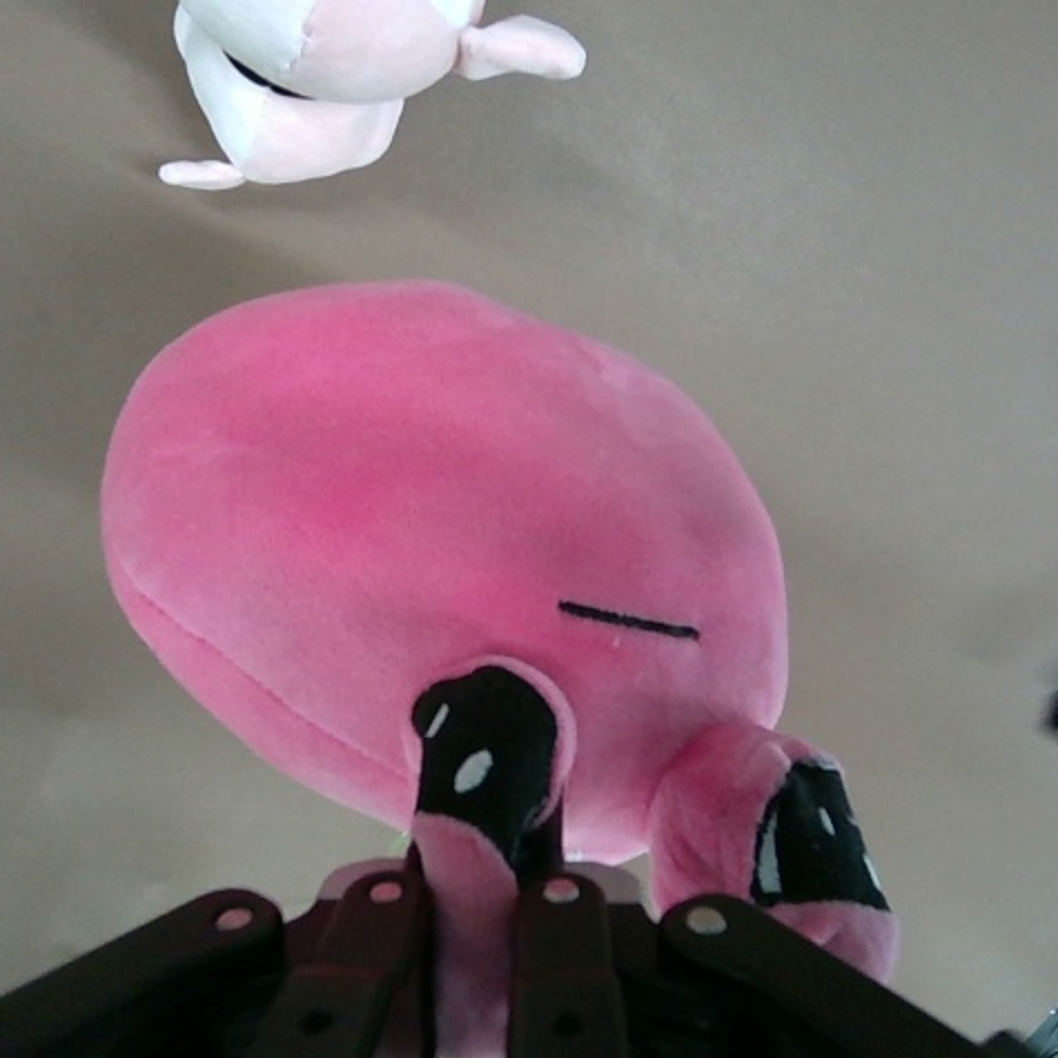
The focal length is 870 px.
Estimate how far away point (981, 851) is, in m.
0.819
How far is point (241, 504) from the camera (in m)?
0.185
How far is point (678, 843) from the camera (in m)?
0.161
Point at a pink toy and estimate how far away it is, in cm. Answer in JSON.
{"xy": [439, 546], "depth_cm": 17.7}
